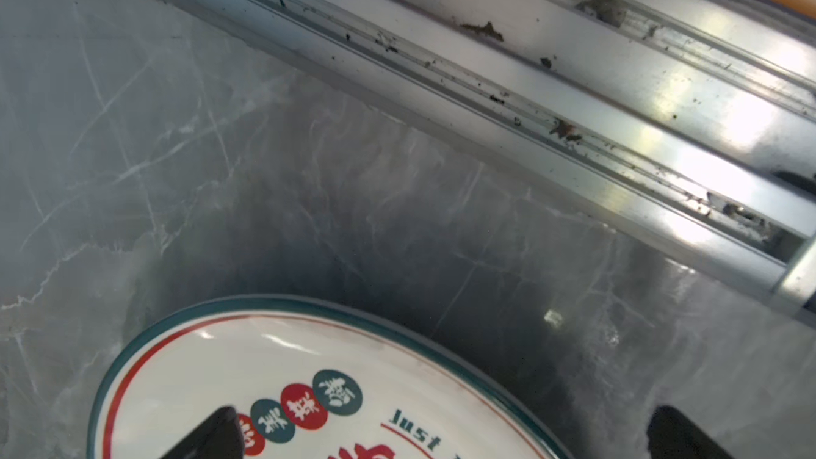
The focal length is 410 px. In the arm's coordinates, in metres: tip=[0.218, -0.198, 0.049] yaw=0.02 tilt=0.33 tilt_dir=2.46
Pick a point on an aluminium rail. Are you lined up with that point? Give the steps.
Aluminium rail: pixel (569, 59)
Where the gripper would land: (471, 329)
Error right in the image: about 0.025 m
Error up in the image: about 0.078 m
Image right, in the arm's axes = (cos(yaw), sin(yaw)) = (cos(0.02), sin(0.02)) = (1.000, 0.020)
Image up, in the arm's axes = (-sin(yaw), cos(yaw)) = (-0.020, 1.000)
Move = error right * image right + error up * image up = 0.025 * (1.000, 0.020) + 0.078 * (-0.020, 1.000) = (0.023, 0.079) m
Goal = tip + move = (0.218, -0.198) + (0.023, 0.079) = (0.241, -0.119) m
Distance to move = sqrt(0.023^2 + 0.079^2) = 0.082 m
Lined up (within 0.02 m)? 0.082 >= 0.02, so no
